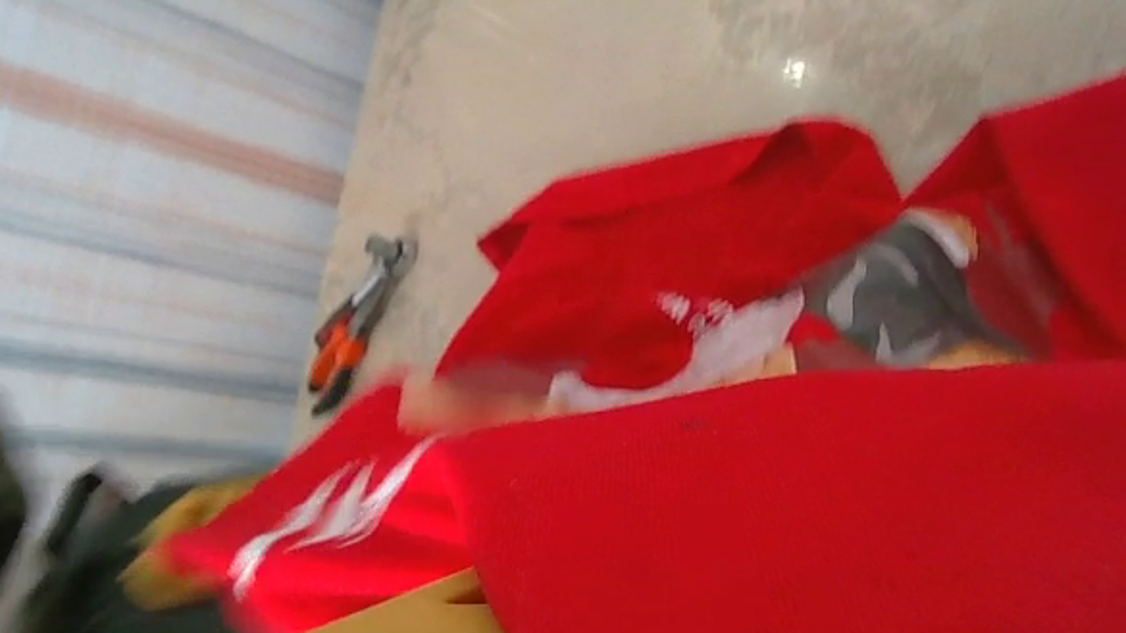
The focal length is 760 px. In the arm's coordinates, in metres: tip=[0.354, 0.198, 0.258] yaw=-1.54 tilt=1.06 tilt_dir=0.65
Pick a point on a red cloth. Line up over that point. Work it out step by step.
Red cloth: at (795, 626)
Spot straight below the gripper: (1089, 577)
Gap right in the image ~ 0.038 m, ignoring height (the point only appears left of the landing spot because of the viewpoint)
Gap up in the image ~ -0.002 m
Image right, in the arm's axes = (cos(yaw), sin(yaw)) = (cos(-1.54), sin(-1.54)) = (0.031, -1.000)
Image up, in the arm's axes = (-sin(yaw), cos(yaw)) = (1.000, 0.031)
Move = gap right * image right + gap up * image up = 0.038 * (0.031, -1.000) + (-0.002) * (1.000, 0.031) = (-0.001, -0.038) m
Target = tip + move = (0.354, 0.198) + (-0.001, -0.038) = (0.353, 0.160) m
Length of the move = sqrt((-0.001)**2 + (-0.038)**2) = 0.038 m
Lined up before the move (within 0.02 m)? 0.038 >= 0.02, so no
